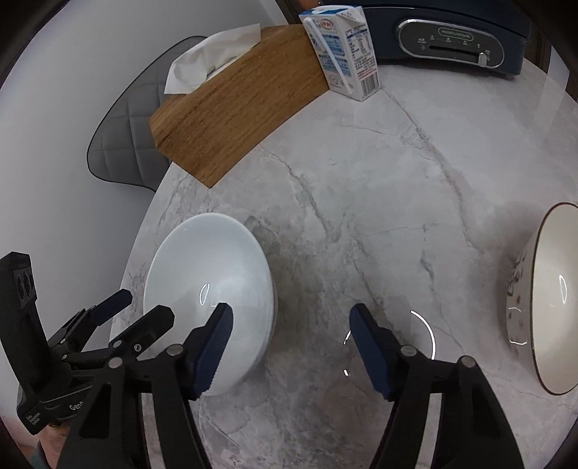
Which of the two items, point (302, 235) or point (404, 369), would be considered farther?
point (302, 235)

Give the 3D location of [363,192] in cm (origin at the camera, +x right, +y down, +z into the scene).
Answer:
(6.1, -4.5, 17.1)

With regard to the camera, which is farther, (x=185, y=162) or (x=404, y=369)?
(x=185, y=162)

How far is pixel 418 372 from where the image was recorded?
0.06 m

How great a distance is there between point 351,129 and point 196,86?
179 millimetres

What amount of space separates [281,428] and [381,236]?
6.84 inches

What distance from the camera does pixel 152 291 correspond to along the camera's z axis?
155mm

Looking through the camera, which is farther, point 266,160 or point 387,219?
point 266,160

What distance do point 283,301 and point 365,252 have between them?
0.07m

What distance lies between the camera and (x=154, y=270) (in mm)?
157

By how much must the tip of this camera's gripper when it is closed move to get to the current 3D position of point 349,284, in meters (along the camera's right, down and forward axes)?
(0.042, -0.010, 0.023)

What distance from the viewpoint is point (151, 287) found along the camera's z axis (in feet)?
0.51

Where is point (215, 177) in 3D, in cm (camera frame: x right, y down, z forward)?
(-8.6, -8.1, 23.6)

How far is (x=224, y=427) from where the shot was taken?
0.15 meters

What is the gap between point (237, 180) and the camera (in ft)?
0.74

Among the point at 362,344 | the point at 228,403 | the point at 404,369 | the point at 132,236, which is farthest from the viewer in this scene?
the point at 132,236

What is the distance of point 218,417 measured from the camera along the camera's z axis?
0.15 m

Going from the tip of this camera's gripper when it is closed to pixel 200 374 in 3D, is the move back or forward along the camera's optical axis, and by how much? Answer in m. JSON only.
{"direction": "back", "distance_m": 0.059}

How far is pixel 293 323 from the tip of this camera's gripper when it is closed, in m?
0.04

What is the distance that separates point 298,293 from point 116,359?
0.13 metres

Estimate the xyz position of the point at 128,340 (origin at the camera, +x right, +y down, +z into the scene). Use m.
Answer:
(-0.094, 0.054, 0.095)

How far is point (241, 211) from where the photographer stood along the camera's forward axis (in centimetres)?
21.0

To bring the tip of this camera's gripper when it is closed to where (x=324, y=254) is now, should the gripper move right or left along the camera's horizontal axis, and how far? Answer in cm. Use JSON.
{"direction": "right", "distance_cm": 2.5}

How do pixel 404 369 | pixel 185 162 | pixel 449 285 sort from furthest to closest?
pixel 185 162, pixel 449 285, pixel 404 369

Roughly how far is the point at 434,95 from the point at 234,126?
23.7 centimetres

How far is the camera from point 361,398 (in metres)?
0.12

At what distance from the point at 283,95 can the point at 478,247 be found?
25.4 cm
